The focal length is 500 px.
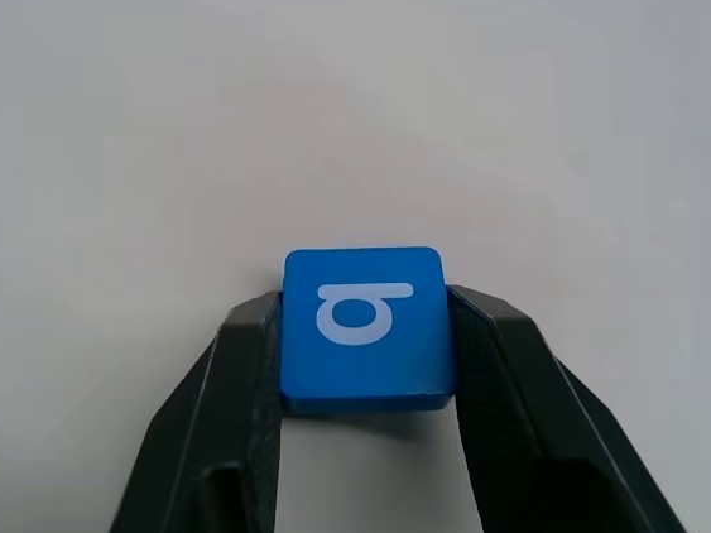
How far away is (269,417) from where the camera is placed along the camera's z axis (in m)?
0.073

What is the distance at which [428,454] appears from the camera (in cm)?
9.9

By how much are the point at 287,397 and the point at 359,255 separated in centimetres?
3.2

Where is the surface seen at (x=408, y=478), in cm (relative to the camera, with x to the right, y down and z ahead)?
(1.0, 4.1, 9.6)

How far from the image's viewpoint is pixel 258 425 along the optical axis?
0.211 ft

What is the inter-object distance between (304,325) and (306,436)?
0.082ft

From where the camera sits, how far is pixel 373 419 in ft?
0.340

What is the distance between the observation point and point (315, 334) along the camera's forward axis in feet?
0.302

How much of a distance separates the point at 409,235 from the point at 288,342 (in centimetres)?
4.7

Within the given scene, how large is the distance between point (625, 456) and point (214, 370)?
0.176 ft

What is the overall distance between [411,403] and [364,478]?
20 millimetres

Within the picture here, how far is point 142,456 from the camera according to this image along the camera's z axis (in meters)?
0.059

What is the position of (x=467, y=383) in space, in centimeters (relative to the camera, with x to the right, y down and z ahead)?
(1.9, 1.9, 8.3)

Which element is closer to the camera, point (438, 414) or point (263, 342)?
point (263, 342)

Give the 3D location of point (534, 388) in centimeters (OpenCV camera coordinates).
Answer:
(2.3, 1.6, 6.4)

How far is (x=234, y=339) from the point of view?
0.073m

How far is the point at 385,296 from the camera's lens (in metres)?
0.097

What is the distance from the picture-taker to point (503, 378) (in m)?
0.067

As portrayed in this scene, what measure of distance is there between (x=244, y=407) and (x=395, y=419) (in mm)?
48
